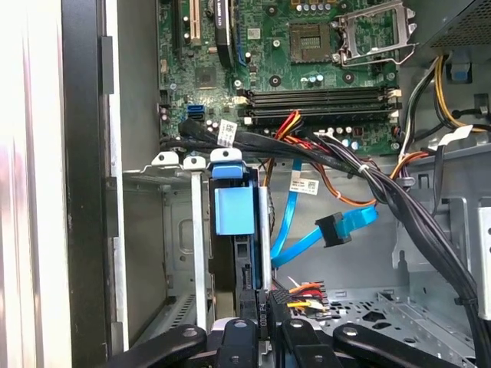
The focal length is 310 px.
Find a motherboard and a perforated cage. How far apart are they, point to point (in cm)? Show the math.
Motherboard: pixel (246, 63), depth: about 31.3 cm
Perforated cage: pixel (471, 31), depth: about 25.3 cm
Difference across the image: about 18.8 cm
Depth difference = 31.3 - 25.3 = 6.0 cm
Distance = sqrt(difference across the image^2 + depth difference^2) = sqrt(18.8^2 + 6.0^2) = 19.7 cm
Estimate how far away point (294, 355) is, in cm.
9.0
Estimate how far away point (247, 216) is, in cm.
16.9
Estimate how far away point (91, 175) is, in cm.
15.4
